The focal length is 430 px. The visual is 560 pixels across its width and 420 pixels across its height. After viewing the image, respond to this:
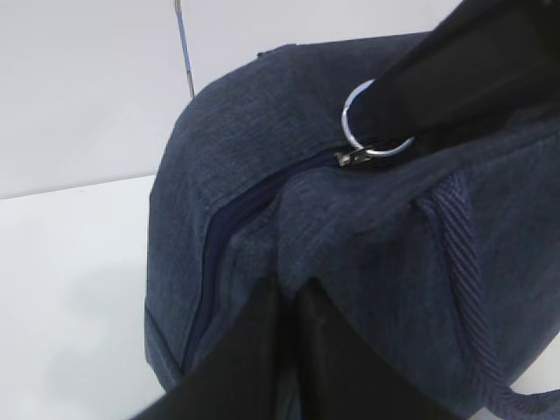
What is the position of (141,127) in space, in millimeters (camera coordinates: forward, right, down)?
(418, -134, -66)

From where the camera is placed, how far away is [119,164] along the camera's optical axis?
0.435 m

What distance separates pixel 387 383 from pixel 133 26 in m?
0.365

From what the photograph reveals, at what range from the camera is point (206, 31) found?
0.375 metres

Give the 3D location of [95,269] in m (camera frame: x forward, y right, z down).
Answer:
(0.337, -0.143, 0.057)

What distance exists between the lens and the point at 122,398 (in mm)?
258

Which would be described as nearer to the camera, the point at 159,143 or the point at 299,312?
the point at 299,312

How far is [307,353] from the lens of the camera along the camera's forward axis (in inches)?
3.19

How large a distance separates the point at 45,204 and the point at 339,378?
400mm

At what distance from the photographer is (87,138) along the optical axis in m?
0.416

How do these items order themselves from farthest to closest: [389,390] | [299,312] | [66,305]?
[66,305]
[299,312]
[389,390]

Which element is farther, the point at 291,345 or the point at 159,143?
the point at 159,143

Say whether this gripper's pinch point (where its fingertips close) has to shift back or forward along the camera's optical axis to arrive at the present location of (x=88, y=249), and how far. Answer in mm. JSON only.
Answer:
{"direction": "forward", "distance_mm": 233}

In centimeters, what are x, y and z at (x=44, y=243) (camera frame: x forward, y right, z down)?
(36.0, -19.5, 4.0)

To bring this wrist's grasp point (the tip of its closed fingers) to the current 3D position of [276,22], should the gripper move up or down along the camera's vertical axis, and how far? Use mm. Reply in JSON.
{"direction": "up", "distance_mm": 186}

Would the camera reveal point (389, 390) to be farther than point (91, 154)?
No

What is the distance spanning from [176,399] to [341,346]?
3.1cm

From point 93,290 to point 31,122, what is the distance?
0.180 meters

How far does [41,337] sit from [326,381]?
0.938 feet

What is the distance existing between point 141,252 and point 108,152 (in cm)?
13.1

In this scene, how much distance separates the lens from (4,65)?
36.1 cm

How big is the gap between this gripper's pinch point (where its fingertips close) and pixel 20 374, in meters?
0.237

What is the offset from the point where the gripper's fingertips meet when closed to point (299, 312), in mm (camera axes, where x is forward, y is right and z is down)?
(-26, 2, -6)

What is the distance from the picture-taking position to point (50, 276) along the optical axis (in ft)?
1.092

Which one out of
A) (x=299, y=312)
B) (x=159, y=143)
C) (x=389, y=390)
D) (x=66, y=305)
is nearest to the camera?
(x=389, y=390)

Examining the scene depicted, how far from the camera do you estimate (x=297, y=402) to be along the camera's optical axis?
0.101 metres

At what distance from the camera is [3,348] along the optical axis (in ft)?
0.935
